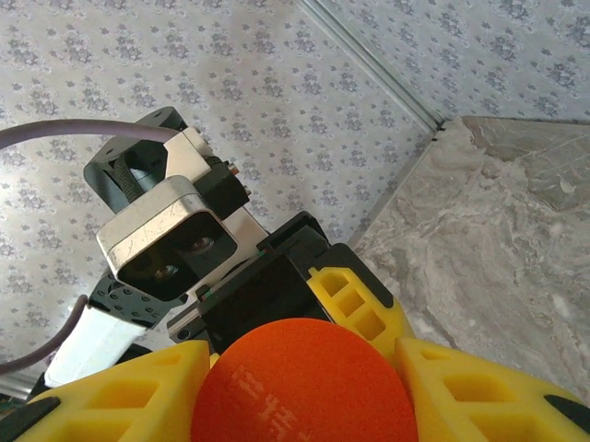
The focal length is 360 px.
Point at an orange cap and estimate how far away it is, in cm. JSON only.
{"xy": [298, 379], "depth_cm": 7.7}
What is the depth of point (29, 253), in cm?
72.1
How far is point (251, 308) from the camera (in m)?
0.180
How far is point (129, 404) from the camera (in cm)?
7.3
